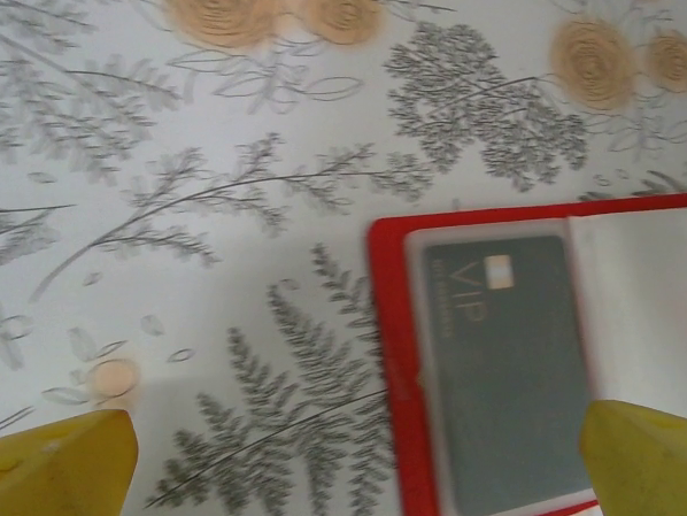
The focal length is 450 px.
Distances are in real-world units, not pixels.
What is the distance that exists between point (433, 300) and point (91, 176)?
11.6cm

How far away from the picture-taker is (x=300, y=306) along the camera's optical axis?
14.4 centimetres

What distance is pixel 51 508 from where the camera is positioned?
7.0 cm

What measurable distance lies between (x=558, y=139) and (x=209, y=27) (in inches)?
5.32

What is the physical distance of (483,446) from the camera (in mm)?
149

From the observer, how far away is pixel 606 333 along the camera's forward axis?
0.543 feet

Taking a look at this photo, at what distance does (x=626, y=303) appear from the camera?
0.17 metres

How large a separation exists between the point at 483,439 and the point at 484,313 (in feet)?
0.14

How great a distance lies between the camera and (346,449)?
0.460ft

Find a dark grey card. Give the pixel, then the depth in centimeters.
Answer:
(508, 367), 15.5 centimeters

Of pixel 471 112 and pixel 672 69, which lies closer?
pixel 471 112

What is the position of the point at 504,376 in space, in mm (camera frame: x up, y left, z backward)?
(-41, -56, -154)

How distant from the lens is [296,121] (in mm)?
153

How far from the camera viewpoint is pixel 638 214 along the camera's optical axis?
17.6 cm

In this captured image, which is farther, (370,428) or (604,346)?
(604,346)

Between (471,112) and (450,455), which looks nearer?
(450,455)

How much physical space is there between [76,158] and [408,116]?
110 millimetres

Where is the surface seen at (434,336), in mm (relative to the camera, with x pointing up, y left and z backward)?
(-26, -31, -151)
